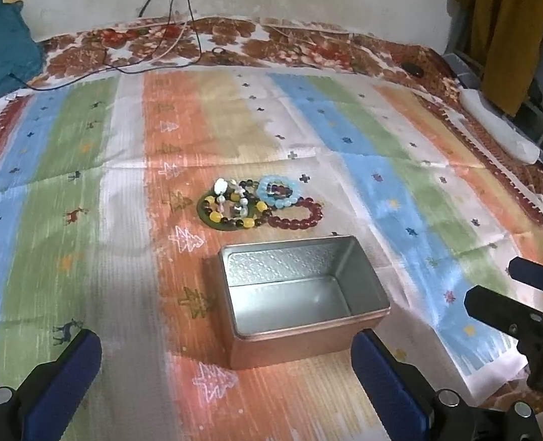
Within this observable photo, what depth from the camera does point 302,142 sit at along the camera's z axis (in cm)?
54.2

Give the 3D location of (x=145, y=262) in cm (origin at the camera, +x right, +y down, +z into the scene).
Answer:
(-13.5, 4.4, 31.1)

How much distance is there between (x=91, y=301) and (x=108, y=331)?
0.130 ft

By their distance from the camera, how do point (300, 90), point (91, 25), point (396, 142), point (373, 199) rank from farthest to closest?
point (91, 25) > point (300, 90) > point (396, 142) > point (373, 199)

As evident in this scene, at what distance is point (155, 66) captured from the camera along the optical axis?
698mm

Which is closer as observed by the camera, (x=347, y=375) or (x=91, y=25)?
(x=347, y=375)

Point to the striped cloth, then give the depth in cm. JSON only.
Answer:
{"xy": [70, 197], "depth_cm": 35.5}

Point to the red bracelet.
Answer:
(297, 213)

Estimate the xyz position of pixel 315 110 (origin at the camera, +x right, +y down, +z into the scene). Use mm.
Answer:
(101, -240, 647)

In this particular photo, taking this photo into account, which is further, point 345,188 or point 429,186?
point 429,186

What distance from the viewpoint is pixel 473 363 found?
0.924ft

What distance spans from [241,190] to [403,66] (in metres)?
1.024

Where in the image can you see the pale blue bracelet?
(277, 190)

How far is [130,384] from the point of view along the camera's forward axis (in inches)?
8.54

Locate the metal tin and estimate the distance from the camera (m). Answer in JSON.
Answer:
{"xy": [300, 305], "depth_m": 0.314}

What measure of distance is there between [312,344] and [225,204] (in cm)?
22.5

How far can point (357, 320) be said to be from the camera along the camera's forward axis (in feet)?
0.798

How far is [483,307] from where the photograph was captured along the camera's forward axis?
0.135 m

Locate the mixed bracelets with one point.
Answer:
[230,207]

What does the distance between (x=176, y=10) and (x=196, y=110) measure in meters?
0.634

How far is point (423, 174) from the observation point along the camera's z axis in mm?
566

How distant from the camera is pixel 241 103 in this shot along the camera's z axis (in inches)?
24.03
